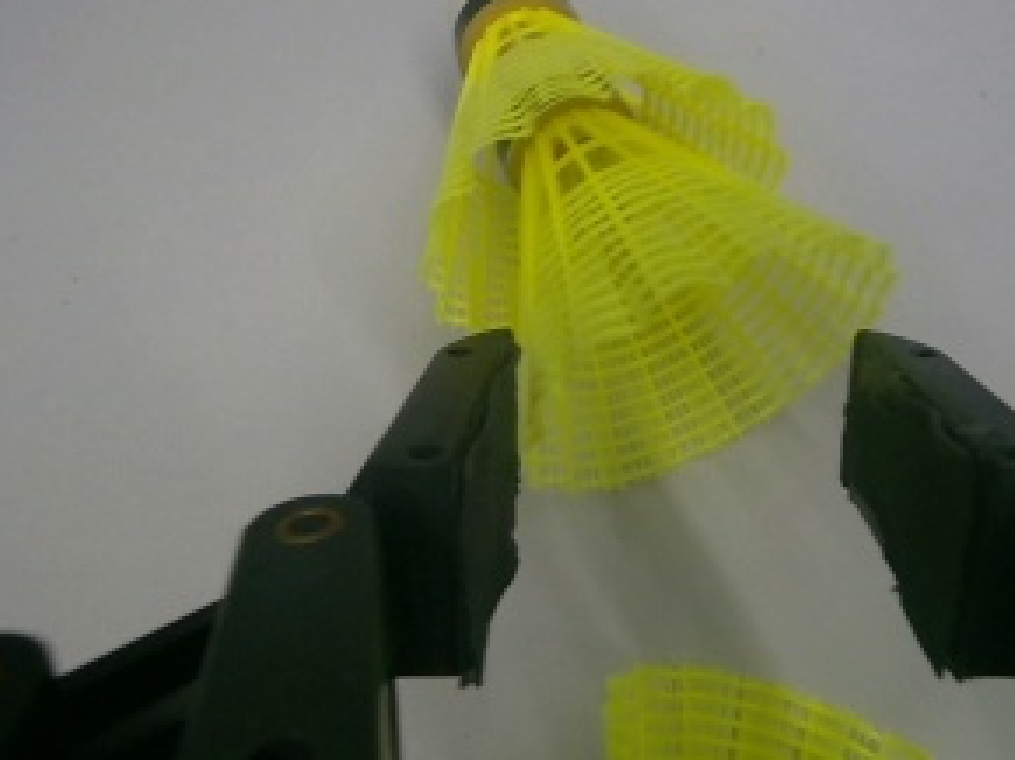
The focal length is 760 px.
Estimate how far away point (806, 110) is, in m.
0.180
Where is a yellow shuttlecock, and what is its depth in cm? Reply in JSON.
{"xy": [666, 253], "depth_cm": 12.3}
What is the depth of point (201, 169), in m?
0.163
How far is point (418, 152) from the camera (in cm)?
16.8
